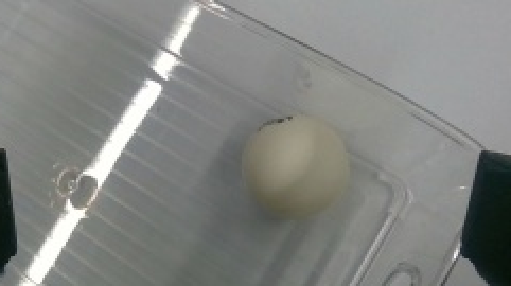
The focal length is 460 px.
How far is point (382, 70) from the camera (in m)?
0.203
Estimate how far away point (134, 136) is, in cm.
21.6
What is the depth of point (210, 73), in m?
0.215
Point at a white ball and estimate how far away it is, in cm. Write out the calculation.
Pixel: (295, 162)
Endpoints: (246, 179), (347, 154)
Size in the image = √((347 − 246)² + (179 − 154)²) = 104 px
Real size ≈ 3.8 cm
Distance from the camera = focal length × real size ÷ size in the image = 460 × 3.8 ÷ 104 = 16.8 cm
